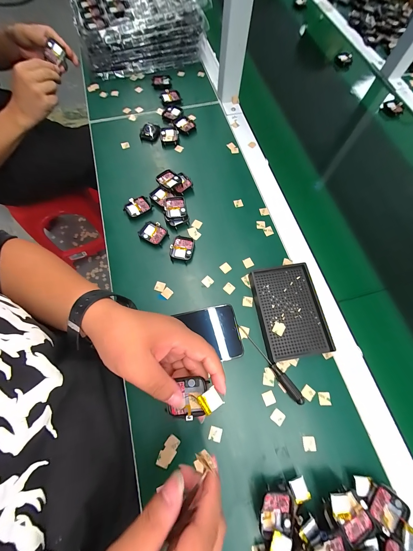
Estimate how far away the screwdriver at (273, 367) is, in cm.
31.3
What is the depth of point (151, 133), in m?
0.47
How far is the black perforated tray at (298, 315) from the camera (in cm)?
33.7
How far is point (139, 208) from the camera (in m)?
0.40
